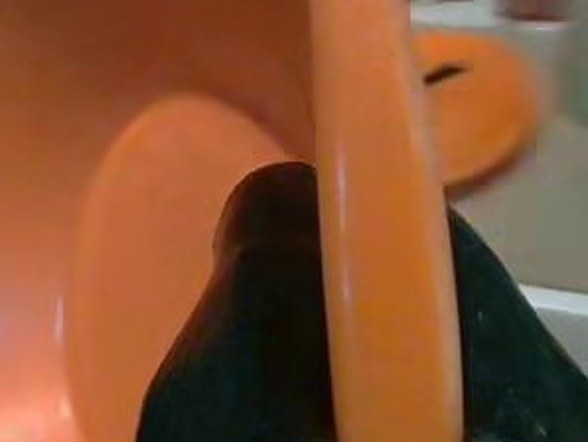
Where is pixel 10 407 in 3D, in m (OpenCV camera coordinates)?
(-0.063, 0.041, 0.182)

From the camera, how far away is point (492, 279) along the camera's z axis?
0.07 m

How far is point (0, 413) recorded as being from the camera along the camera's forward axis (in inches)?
7.14

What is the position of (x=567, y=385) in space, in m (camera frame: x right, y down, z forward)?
(0.021, 0.012, 0.063)

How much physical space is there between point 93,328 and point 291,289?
4.61 inches

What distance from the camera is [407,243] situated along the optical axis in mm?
59

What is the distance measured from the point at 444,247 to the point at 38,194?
0.14 metres

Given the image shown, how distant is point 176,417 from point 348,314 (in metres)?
0.01

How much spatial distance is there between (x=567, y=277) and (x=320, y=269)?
0.25 meters

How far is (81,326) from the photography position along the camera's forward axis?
0.18 metres

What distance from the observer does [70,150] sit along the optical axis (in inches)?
6.77

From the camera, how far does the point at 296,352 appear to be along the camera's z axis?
0.06m

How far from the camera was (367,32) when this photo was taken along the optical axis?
61 mm

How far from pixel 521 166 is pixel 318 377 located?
328mm

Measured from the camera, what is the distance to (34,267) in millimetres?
182

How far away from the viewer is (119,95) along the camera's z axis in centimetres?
16.2

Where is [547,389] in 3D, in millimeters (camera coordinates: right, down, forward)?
(19, 12, 62)
